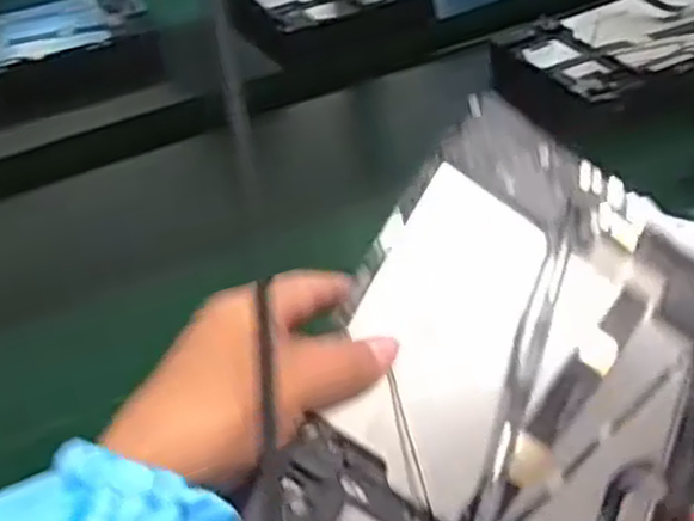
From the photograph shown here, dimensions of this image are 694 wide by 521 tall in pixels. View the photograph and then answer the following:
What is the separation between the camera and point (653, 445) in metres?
0.338

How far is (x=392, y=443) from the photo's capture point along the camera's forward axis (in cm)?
29.9

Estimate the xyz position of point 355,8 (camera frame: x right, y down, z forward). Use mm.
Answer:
(11, -232, 892)

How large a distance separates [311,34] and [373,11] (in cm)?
6.2

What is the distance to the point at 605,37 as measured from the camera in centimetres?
76.6

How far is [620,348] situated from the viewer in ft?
1.175

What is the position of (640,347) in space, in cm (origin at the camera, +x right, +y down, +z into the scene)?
(12.3, 3.7, 36.4)

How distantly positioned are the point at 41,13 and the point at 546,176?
72.9 cm

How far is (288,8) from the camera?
901 millimetres

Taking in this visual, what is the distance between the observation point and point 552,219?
14.57 inches

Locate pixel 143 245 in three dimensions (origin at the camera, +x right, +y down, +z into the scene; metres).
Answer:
(-0.205, -0.010, 0.943)

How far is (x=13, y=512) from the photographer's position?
236mm

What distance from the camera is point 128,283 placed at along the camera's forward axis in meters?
0.929

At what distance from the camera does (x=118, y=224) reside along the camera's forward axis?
925mm
